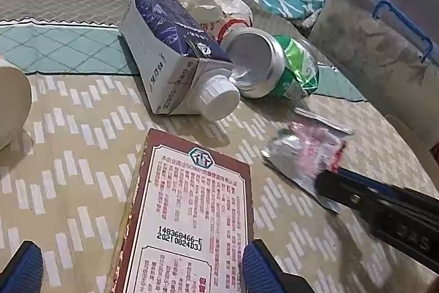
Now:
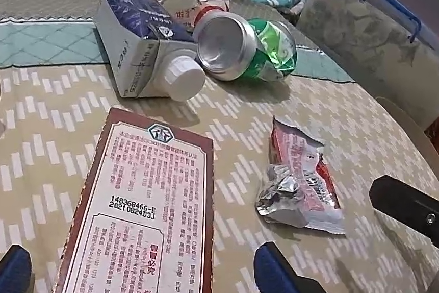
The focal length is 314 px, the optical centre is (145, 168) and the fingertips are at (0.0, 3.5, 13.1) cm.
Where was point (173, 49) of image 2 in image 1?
[211, 68]
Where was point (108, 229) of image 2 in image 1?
[157, 262]
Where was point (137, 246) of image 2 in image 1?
[186, 279]
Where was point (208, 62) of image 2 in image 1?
[235, 78]
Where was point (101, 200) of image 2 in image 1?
[148, 231]
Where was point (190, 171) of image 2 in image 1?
[231, 199]
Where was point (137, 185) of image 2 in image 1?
[183, 214]
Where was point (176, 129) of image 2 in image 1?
[215, 153]
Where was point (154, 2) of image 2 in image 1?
[186, 15]
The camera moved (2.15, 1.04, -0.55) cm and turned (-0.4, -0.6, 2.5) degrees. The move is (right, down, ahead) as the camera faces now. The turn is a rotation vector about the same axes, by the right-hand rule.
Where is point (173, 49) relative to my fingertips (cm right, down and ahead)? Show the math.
Match in image 1: (211, 68)
Lens distortion: small
Corrected for the turn = (211, 68) rotated by (0.4, 0.6, -2.5) degrees = (210, 62)
Disparity in x = 210 - 173 = 37 px
Pixels from centre = 210 - 145 = 65 px
Depth = (focal length × move right - pixels from centre × move ahead) / disparity = (314 × 2.15 - 65 × (-0.55)) / 37 = (675.1 - (-35.75)) / 37 = 710.85 / 37 = 19.2 cm
Right of the camera ≈ 1.8 cm
Down from the camera ≈ -7.6 cm
From the fingertips = (right, down, depth) - fingertips = (1.8, -7.6, 19.2) - (0.0, 3.5, 13.1) = (1.8, -11.1, 6.1) cm
Would the fingertips close on that exact spot? no
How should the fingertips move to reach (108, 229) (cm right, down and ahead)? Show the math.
Match in image 1: (157, 262)
Lens distortion: small
Corrected for the turn = (157, 262) rotated by (0.4, 0.6, -2.5) degrees = (164, 259)
Disparity in x = 164 - 108 = 56 px
Pixels from centre = 164 - 145 = 19 px
Depth = (focal length × move right - pixels from centre × move ahead) / disparity = (314 × 2.15 - 19 × (-0.55)) / 56 = (675.1 - (-10.45)) / 56 = 685.55 / 56 = 12.2 cm
Right of the camera = (x - centre x) × depth / focal length = (108 - 145) × 12.2 / 314 = -1.4 cm
Down from the camera = (y - centre y) × depth / focal length = (229 - 168) × 12.2 / 314 = 2.4 cm
From the fingertips = (right, down, depth) - fingertips = (-1.4, 2.4, 12.2) - (0.0, 3.5, 13.1) = (-1.4, -1.1, -0.9) cm
Would the fingertips close on that exact spot? maybe
